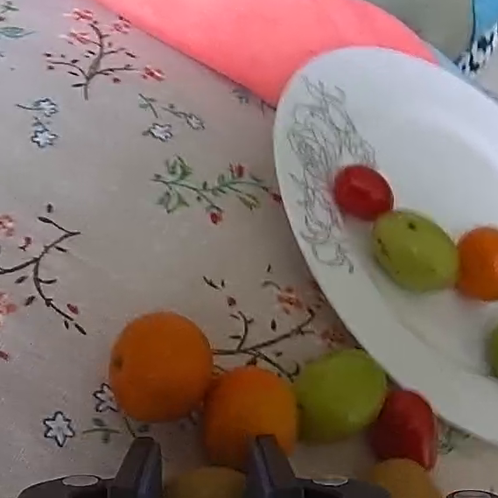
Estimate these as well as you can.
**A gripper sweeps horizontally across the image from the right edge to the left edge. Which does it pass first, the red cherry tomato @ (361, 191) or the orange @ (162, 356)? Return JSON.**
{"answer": "the red cherry tomato"}

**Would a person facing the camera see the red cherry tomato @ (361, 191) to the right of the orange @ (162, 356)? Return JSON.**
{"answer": "no"}

